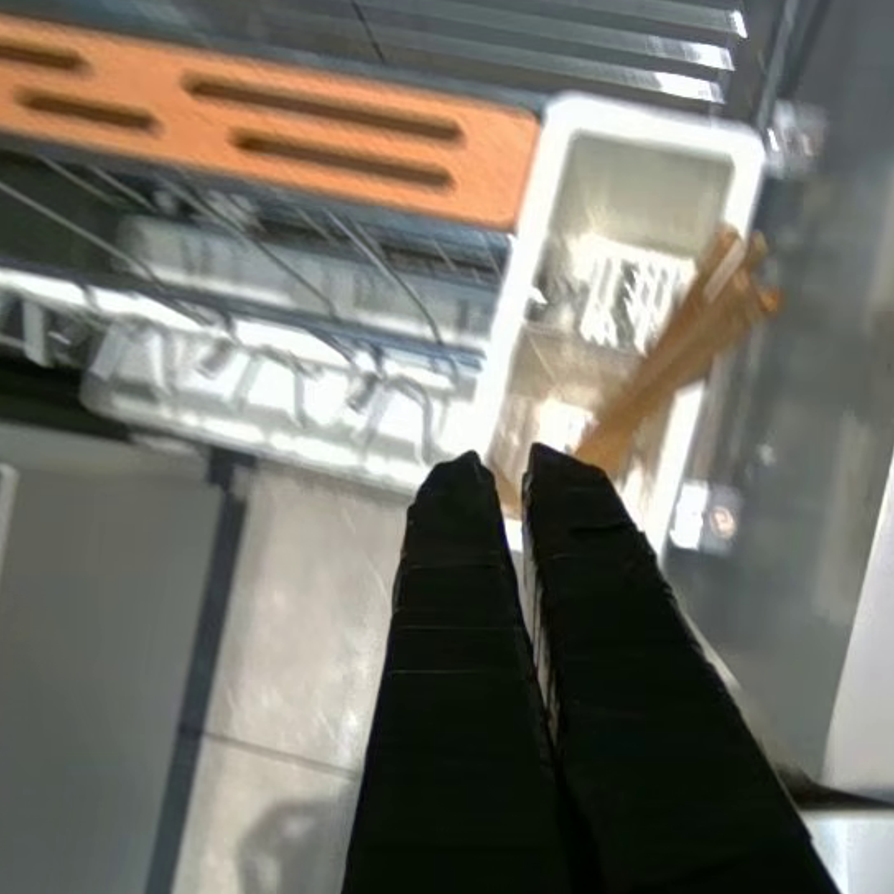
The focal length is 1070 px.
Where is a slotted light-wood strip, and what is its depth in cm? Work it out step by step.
Position in the image: (172, 101)
Edges: (113, 153), (135, 38)
Span in pixels = √((135 - 113)² + (153 - 38)²) = 117 px
Actual span ≈ 4.4 cm
Depth = focal length × actual span / span in pixels = 1070 × 4.4 / 117 = 40.2 cm
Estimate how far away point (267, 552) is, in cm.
97.6
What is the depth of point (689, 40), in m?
0.622
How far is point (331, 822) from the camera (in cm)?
100.2
